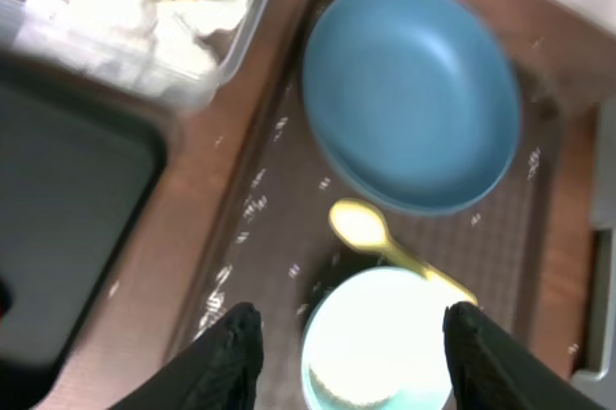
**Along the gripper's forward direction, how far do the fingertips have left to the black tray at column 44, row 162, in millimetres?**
Approximately 190 millimetres.

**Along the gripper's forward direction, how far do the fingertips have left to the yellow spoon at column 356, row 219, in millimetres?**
Approximately 234 millimetres.

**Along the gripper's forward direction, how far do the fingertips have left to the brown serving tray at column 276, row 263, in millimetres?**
Approximately 197 millimetres.

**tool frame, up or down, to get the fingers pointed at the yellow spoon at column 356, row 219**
Down.

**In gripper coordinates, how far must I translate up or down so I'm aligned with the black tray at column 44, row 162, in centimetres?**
Down: 4.9 centimetres.

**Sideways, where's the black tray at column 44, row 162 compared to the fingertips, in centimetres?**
Left: 20.5 centimetres.

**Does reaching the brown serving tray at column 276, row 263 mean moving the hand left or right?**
Left.

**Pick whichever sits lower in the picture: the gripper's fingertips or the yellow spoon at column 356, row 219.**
The gripper's fingertips.

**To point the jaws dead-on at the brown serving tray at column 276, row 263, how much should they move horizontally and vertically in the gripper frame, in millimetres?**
Left: 56 millimetres / down: 138 millimetres.

